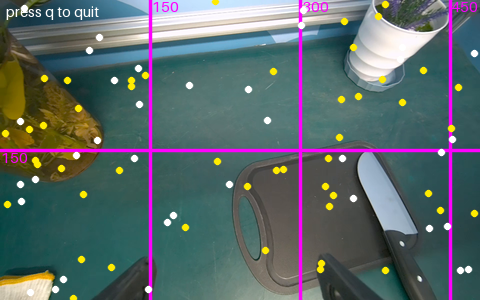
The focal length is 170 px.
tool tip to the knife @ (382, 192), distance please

33.0 cm.

